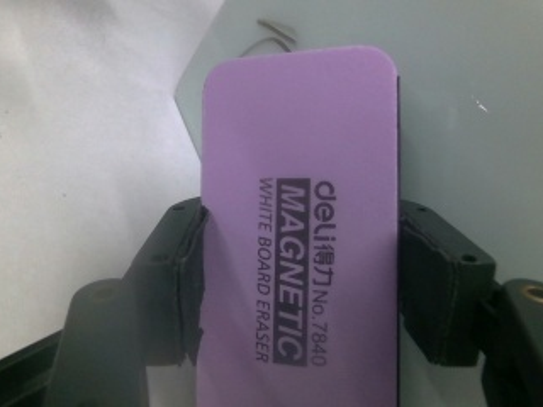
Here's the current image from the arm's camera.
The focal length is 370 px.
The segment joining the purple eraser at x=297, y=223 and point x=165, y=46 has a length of one hundred ninety millimetres.
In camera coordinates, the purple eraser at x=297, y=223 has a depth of eighty millimetres.
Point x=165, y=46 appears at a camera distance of two hundred twenty-four millimetres.
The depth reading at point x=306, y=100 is eighty-three millimetres.
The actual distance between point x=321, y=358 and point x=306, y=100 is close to fifty-six millimetres.
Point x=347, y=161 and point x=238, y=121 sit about twenty-seven millimetres from each other.
